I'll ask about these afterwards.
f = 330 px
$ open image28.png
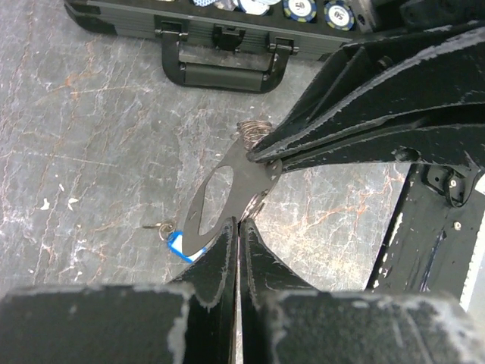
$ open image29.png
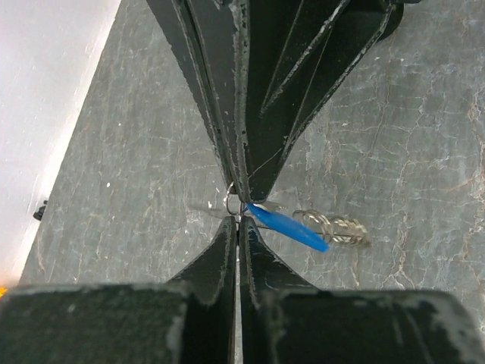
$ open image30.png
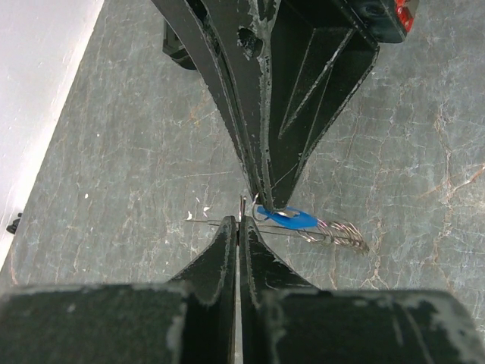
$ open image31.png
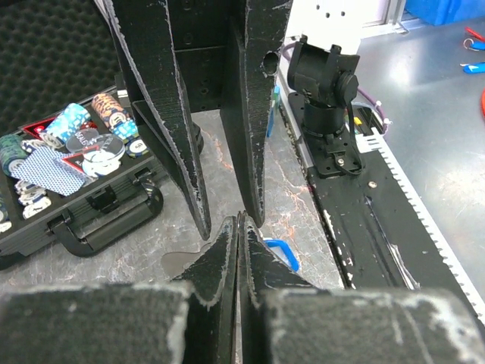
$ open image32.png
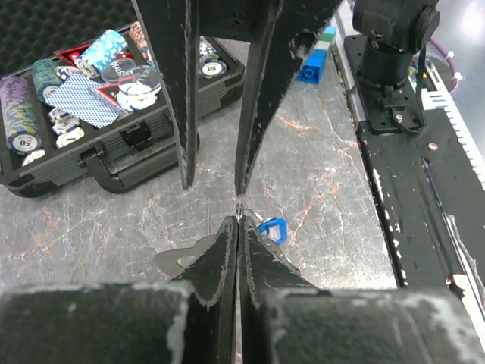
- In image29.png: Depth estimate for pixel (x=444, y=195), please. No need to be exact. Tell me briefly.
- The z-distance from the camera to pixel (x=444, y=195) is 0.28 metres.
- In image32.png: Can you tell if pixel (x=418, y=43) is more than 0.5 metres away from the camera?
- nope
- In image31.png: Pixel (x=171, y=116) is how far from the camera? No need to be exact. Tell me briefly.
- Relative to the camera, pixel (x=171, y=116) sits at a depth of 0.14 metres.
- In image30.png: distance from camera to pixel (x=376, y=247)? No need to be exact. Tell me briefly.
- Pixel (x=376, y=247) appears at a camera distance of 0.30 metres.
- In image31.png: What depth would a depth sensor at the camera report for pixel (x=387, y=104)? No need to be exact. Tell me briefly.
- Measured from the camera, pixel (x=387, y=104) is 0.55 metres away.
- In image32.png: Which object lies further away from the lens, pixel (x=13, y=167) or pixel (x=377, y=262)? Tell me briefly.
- Of pixel (x=13, y=167) and pixel (x=377, y=262), the more remote from the camera is pixel (x=13, y=167).
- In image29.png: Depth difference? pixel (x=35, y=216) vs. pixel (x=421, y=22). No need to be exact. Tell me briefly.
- With pixel (x=421, y=22) set to zero depth, pixel (x=35, y=216) sits at 0.29 metres.
